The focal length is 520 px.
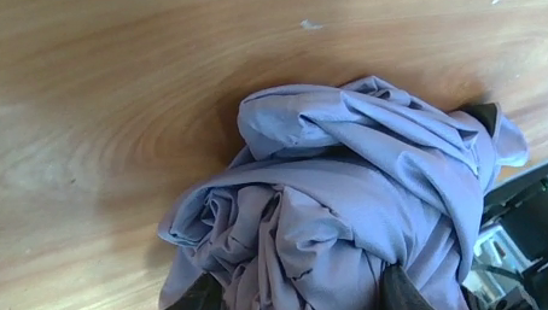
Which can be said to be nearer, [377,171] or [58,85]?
[58,85]

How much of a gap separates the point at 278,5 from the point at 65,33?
39 mm

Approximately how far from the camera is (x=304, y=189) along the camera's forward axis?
4.65 inches

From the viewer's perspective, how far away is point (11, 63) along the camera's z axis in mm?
81

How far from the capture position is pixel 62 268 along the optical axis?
14.5cm

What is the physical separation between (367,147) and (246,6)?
46 millimetres

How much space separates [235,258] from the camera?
0.402 feet

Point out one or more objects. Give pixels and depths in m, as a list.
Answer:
- umbrella [330, 204]: 0.116 m

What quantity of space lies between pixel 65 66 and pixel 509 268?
0.528 meters

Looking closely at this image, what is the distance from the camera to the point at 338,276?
0.367ft

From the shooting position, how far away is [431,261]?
0.135 metres

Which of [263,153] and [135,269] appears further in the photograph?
[135,269]

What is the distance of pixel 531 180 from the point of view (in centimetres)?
49.9

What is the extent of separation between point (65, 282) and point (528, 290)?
1.489ft

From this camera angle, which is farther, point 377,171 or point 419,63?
point 419,63

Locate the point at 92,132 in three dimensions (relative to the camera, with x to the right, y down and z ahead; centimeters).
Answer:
(-3.5, -0.4, 10.4)

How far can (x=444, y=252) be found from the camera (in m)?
0.139

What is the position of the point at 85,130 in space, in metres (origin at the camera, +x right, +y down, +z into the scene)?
(-0.036, -0.004, 0.103)
